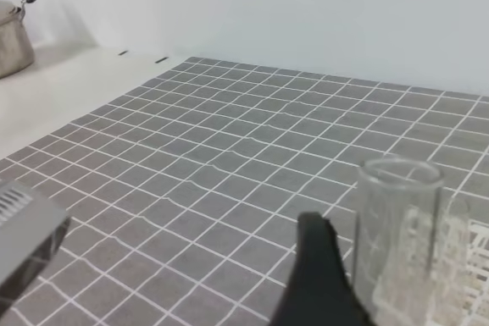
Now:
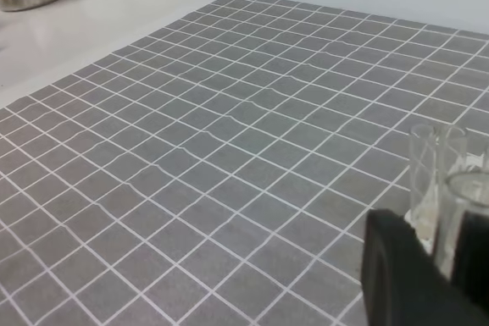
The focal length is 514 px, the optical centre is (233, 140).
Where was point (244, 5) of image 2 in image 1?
[204, 70]
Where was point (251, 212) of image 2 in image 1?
[213, 282]
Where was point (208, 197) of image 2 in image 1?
[169, 268]
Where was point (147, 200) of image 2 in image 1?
[103, 275]
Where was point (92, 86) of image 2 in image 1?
[49, 157]
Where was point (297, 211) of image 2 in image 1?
[261, 277]
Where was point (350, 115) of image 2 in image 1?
[311, 174]
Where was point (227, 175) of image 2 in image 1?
[188, 243]
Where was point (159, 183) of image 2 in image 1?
[117, 256]
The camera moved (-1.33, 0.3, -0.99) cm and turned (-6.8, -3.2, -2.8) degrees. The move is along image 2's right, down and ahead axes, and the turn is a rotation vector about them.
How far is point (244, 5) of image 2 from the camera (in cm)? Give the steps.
Match in image 1: (204, 70)
Lens distortion: small
With the camera's turn undone = (204, 70) rotated by (6.8, 3.2, 2.8) degrees = (237, 6)
Parallax in x = 237 - 244 = -7 px, too small to triangulate
Depth by eye: about 93.4 cm
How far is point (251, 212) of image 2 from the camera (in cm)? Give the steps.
Match in image 1: (213, 282)
Lens distortion: small
With the camera's turn undone = (213, 282) rotated by (6.8, 3.2, 2.8) degrees = (237, 218)
Parallax in x = 237 - 251 = -14 px
Pixels from centre = 237 - 233 = 4 px
Depth = (focal length * move right - pixels from centre * move ahead) / parallax = (514 * (-1.33) - 4 * (-0.99)) / (-14) = (-683.62 - (-3.96)) / (-14) = -679.66 / (-14) = 48.5 cm
